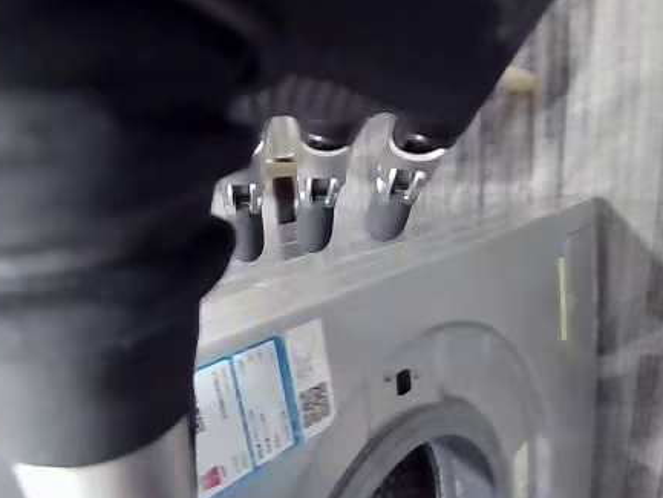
1. depth from camera for the surface at (620, 256)
Give it in millimeters. Roughly is fine.
618
2. Which of these is closer to the viewer: the surface at (241, 491) or the surface at (550, 345)?
surface at (241, 491)
3. Say which is more distant from the camera: the surface at (140, 472) or the surface at (357, 417).
surface at (357, 417)
4. Work out which of the surface at (258, 423) and the surface at (239, 187) is closer to the camera.
surface at (239, 187)
5. The surface at (357, 417) from the surface at (241, 491), distance? Give it in millimeters. Roughly is fine.
99
